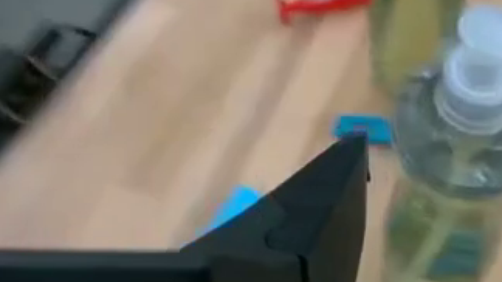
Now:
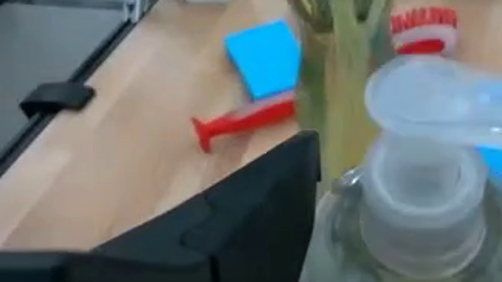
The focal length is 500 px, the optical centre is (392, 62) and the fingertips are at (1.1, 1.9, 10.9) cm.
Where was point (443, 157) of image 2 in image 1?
[497, 62]
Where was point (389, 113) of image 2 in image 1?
[470, 37]
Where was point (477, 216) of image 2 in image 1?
out of view
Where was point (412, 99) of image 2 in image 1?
[486, 31]
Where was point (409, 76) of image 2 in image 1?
[487, 18]
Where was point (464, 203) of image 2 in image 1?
out of view
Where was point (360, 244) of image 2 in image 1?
[433, 109]
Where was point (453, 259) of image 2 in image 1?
[489, 126]
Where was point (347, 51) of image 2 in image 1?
out of view
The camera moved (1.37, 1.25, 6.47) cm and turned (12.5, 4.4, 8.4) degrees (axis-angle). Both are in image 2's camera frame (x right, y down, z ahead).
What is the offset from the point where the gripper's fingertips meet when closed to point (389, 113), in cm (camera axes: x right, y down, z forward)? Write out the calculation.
Match in image 1: (470, 37)
Lens distortion: small
Without the rotation = (470, 37) rotated by (-12.5, -4.4, -8.4) degrees = (435, 138)
Parallax in x = 435 - 389 = 46 px
Pixels from centre = 435 - 392 = 43 px
Depth = (focal length · move right - pixels from centre · move ahead) / parallax = (500 · 1.37 - 43 · 6.47) / 46 = (685 - 278.21) / 46 = 406.79 / 46 = 8.8 cm
Right of the camera = (x - centre x) · depth / focal length = (389 - 392) · 8.8 / 500 = -0.1 cm
Down from the camera = (y - centre y) · depth / focal length = (113 - 62) · 8.8 / 500 = 0.9 cm
From the fingertips = (right, down, depth) - fingertips = (-0.1, 0.9, 8.8) - (1.1, 1.9, 10.9) = (-1.2, -1.0, -2.1) cm
Is that point where the fingertips would close? maybe
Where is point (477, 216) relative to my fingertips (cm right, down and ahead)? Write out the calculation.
Match in image 1: out of view, so can't triangulate
Depth ≈ 10.7 cm
Right of the camera = (x - centre x) · depth / focal length = (477 - 392) · 10.7 / 500 = 1.8 cm
Down from the camera = (y - centre y) · depth / focal length = (216 - 62) · 10.7 / 500 = 3.3 cm
From the fingertips = (right, down, depth) - fingertips = (1.8, 3.3, 10.7) - (1.1, 1.9, 10.9) = (0.7, 1.4, -0.2) cm
Is that point where the fingertips would close? maybe
